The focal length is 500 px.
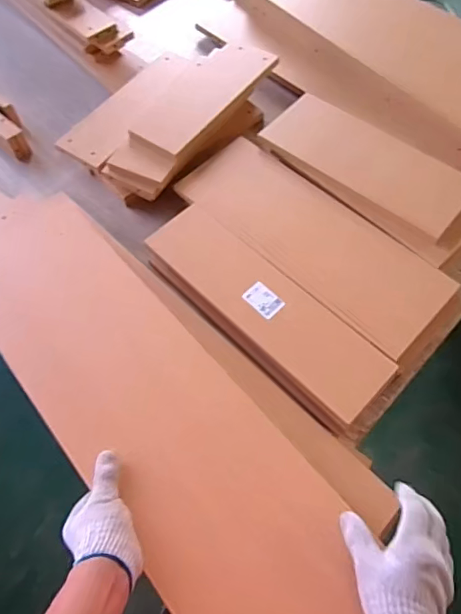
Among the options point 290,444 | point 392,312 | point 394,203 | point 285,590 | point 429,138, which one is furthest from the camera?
point 429,138

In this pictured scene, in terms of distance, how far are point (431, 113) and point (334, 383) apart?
61.9cm

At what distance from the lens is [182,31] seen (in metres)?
1.227

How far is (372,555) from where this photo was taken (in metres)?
0.537

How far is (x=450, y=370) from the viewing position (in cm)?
151.6

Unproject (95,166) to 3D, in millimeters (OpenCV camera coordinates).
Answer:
(-259, -271, 951)

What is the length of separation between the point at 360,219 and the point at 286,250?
147 millimetres

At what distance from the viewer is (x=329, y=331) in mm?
773

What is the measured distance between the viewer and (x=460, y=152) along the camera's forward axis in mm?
951

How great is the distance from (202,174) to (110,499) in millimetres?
565

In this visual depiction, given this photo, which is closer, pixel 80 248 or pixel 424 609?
pixel 424 609

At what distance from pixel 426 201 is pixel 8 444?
1319 mm

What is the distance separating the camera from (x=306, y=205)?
881 millimetres

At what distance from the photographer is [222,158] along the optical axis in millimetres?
921

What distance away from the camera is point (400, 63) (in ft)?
3.377

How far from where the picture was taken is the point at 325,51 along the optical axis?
109.4 centimetres

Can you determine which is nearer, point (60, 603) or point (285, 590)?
point (60, 603)

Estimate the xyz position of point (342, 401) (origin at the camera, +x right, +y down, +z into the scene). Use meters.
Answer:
(0.160, 0.133, 0.715)

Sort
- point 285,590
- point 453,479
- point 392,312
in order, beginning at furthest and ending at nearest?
point 453,479
point 392,312
point 285,590

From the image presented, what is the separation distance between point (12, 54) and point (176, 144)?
57.9 cm

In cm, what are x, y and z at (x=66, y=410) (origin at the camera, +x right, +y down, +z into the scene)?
(-21.5, 13.5, 67.2)

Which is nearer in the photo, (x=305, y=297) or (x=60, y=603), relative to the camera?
(x=60, y=603)

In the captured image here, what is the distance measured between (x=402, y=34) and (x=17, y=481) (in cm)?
151.4
